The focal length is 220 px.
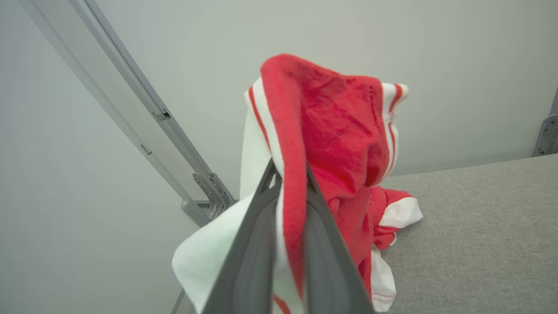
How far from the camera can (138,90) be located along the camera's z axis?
596 millimetres

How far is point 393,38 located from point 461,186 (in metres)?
0.31

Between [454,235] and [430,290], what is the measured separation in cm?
7.1

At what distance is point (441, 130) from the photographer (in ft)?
1.68

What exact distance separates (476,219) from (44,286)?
676 millimetres

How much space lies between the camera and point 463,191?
0.918ft

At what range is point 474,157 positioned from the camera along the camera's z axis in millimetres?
536

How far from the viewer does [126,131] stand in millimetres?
544

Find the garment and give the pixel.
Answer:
(336, 130)

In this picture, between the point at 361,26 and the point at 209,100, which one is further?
the point at 209,100

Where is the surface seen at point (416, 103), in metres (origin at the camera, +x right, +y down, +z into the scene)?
(0.315, -0.124, 0.487)

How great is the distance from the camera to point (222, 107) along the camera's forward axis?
606mm

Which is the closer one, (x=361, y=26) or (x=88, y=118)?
(x=361, y=26)

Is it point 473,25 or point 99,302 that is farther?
point 99,302

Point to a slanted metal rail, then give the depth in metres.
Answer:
(130, 76), 0.576 metres

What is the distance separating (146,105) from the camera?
0.62 metres

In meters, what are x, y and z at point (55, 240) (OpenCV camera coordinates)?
(-0.420, 0.158, 0.385)

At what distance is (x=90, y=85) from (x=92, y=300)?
18.38 inches

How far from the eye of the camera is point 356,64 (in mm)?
464
